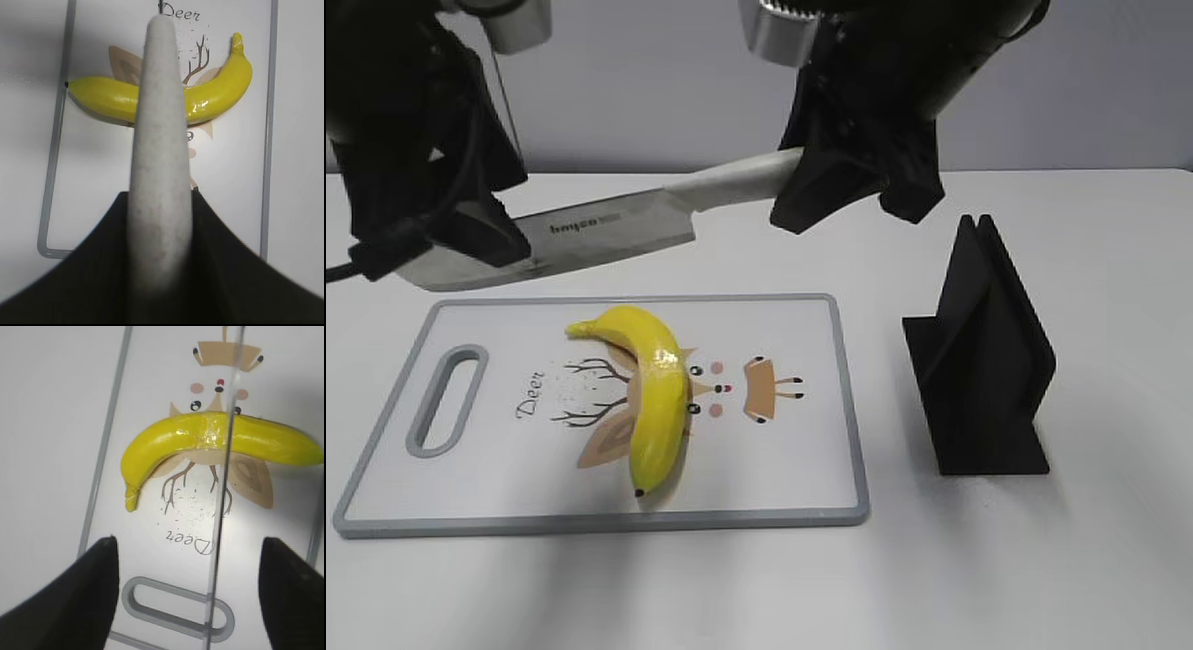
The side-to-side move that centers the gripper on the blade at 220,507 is 34 mm to the right.
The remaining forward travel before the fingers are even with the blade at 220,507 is 196 mm.
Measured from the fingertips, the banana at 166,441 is 200 mm away.
